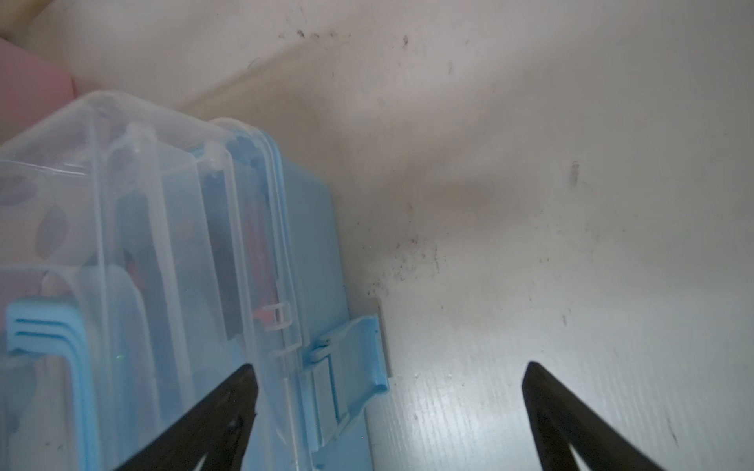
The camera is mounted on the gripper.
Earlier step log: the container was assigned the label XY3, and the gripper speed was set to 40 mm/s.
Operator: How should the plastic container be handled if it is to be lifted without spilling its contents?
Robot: Keep it level and support its base.
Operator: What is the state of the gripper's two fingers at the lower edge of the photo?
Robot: The two fingers are spread apart, with a gap between them.
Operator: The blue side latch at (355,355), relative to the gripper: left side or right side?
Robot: Left.
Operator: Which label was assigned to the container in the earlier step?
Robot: Label XY3.
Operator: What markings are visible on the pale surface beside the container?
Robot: The pale surface bears scattered small dark specks and smudges.
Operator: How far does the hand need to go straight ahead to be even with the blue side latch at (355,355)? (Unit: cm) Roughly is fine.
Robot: Approx. 5 cm.
